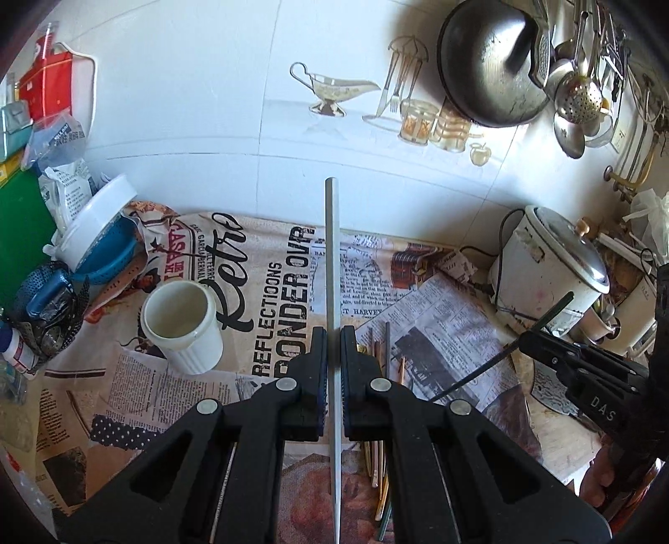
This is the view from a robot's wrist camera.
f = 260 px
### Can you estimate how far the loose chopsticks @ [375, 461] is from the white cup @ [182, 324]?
About 11.3 inches

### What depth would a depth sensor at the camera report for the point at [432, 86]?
About 12.0 inches

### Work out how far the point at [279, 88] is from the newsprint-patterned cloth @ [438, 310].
About 18.1 inches

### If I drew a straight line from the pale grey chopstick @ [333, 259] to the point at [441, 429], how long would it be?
About 3.5 inches

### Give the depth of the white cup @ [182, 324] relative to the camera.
About 10.8 inches

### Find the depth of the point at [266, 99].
About 12.3 inches

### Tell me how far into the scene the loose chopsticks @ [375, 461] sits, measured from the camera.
About 9.4 inches

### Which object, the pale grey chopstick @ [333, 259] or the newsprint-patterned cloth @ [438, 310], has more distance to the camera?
The newsprint-patterned cloth

